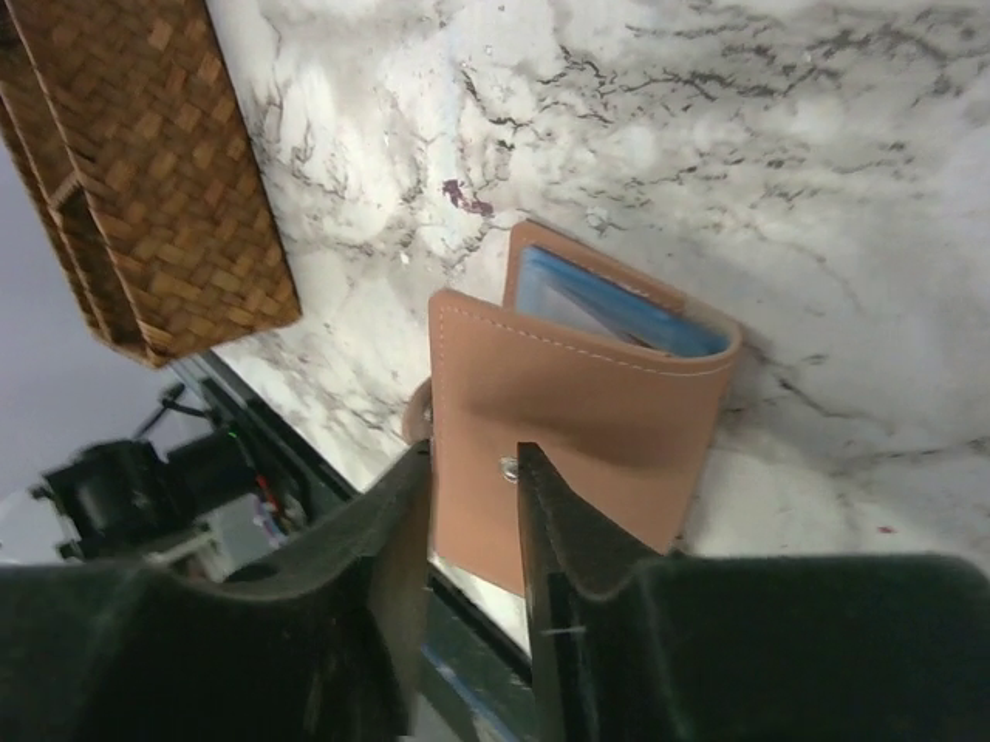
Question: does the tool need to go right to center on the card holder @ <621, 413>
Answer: yep

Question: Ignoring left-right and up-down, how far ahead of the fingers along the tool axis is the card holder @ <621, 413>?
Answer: 0.6 cm

